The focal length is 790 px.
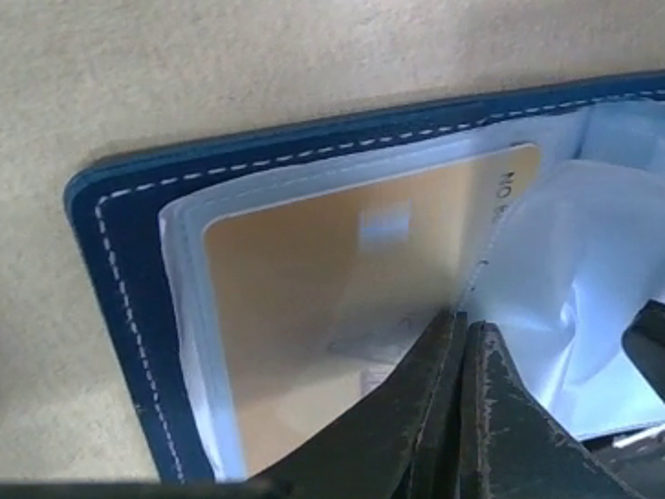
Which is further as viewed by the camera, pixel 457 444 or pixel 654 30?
pixel 654 30

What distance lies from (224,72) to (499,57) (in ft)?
0.129

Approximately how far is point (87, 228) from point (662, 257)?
0.098 m

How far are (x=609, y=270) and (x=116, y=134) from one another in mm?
87

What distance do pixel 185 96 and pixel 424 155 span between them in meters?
0.036

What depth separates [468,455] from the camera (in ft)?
0.274

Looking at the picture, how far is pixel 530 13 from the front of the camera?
0.360 ft

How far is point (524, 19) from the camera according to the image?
0.361ft

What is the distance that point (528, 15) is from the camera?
0.110 m

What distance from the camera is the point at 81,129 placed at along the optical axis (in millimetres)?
108

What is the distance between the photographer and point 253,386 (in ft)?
0.487

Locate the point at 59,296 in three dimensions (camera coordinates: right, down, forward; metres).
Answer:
(-0.039, 0.007, 0.127)

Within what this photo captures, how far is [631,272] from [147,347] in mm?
85

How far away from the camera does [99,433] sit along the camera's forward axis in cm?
15.1

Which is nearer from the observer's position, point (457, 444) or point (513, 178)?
point (457, 444)

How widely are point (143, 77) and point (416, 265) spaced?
5.6 centimetres

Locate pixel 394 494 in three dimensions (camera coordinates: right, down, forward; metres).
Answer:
(0.006, 0.021, 0.071)

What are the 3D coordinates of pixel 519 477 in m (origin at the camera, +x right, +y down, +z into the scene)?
(0.018, 0.022, 0.076)

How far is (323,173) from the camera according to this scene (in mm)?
120

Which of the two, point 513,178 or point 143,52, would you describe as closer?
point 143,52

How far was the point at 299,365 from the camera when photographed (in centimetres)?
14.8
